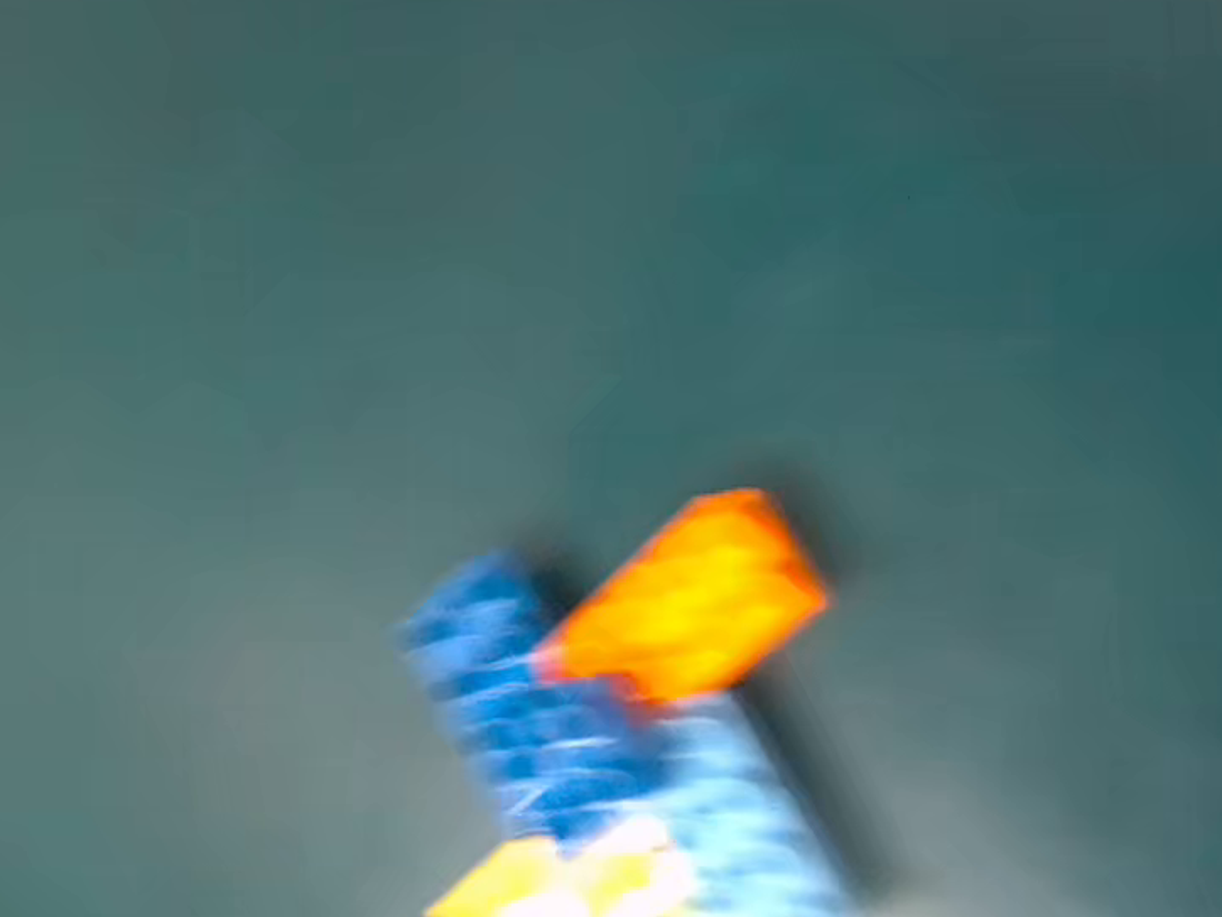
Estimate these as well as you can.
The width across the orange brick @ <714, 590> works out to 55 mm.
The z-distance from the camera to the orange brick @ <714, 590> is 278 mm.
